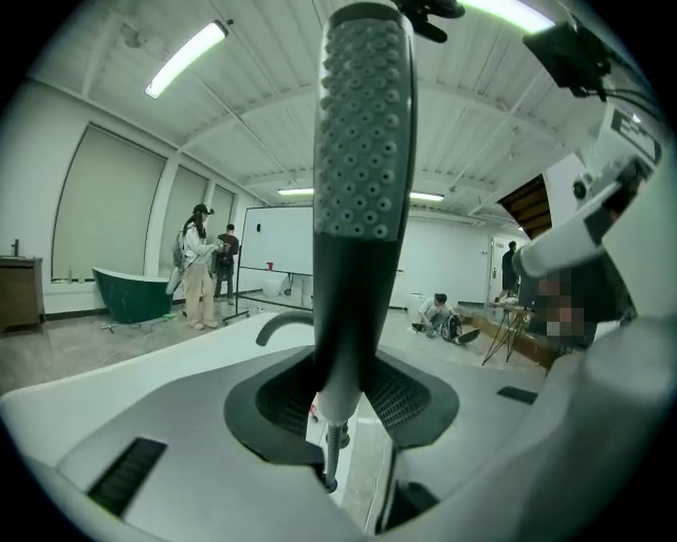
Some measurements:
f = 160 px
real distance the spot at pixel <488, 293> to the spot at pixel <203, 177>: 9.27 m
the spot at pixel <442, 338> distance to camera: 3.08 m
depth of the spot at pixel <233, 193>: 3.99 m
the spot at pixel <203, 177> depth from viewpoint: 3.00 m
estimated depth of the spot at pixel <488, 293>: 4.32 m
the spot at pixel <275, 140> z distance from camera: 2.69 m
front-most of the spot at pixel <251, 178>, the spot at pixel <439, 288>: the spot at pixel <251, 178>
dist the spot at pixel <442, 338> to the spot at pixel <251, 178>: 6.53 m
